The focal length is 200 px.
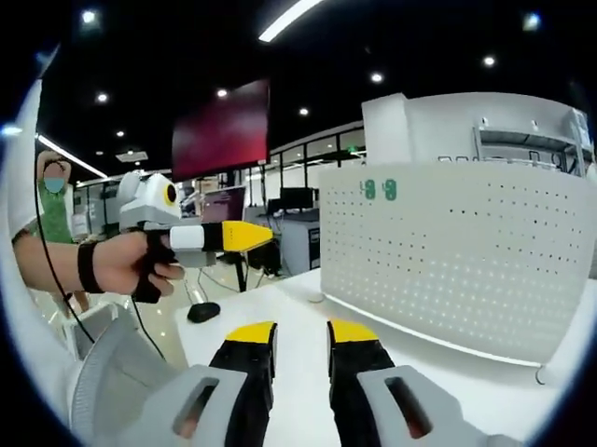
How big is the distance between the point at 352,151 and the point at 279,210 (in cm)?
204.1

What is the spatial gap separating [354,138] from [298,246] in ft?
8.570

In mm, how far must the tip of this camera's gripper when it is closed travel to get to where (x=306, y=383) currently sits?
250

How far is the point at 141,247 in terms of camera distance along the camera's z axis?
0.492 feet

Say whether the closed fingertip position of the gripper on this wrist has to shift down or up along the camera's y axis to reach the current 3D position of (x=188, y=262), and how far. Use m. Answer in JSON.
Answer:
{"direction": "up", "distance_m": 0.023}

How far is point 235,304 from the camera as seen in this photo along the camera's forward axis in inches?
20.91

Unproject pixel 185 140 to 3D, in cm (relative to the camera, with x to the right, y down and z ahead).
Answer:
(-56.0, -43.2, 75.3)

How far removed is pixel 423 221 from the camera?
12.83 inches

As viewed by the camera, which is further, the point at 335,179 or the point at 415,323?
the point at 335,179

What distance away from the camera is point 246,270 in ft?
9.142

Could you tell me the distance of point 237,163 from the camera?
66.5 centimetres

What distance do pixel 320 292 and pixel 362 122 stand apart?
3.748 metres

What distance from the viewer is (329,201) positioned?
51.7 cm

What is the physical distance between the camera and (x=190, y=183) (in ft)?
16.113

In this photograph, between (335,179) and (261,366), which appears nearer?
(261,366)

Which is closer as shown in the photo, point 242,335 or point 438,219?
point 242,335

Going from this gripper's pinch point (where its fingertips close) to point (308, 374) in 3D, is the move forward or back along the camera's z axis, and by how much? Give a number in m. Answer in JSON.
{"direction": "forward", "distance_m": 0.157}

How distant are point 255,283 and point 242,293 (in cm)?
187.4

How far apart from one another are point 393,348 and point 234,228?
386 mm

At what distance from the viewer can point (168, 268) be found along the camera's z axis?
17.4cm

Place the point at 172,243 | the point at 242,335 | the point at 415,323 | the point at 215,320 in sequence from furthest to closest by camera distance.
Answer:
the point at 215,320, the point at 415,323, the point at 172,243, the point at 242,335

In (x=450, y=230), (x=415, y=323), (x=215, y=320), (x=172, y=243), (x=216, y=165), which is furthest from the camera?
(x=216, y=165)

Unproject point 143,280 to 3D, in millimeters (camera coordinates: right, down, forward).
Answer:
(-175, 56, 160)

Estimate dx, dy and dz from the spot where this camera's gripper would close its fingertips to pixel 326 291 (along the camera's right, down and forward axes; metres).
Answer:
(0.065, 0.134, 0.449)

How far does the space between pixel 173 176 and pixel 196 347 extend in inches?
32.85

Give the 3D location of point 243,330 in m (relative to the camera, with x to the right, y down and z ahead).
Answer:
(-0.029, 0.051, 0.088)

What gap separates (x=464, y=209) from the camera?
258 mm
